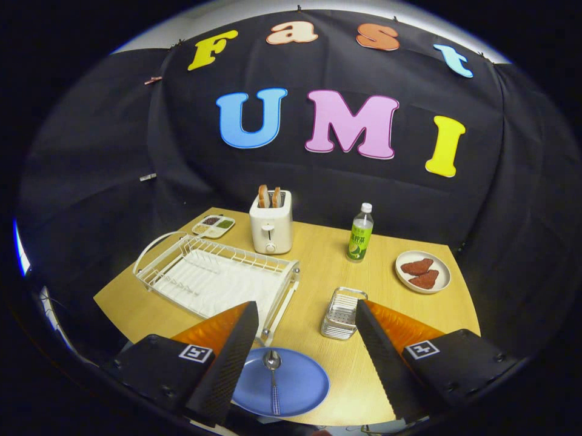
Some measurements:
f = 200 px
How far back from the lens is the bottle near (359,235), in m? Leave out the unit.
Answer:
0.547
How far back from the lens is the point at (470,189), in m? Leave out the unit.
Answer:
0.635
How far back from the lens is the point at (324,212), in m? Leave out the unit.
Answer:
0.881
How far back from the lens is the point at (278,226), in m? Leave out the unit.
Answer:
0.584
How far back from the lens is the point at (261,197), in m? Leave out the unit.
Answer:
0.635
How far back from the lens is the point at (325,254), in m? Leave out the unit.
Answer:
0.640
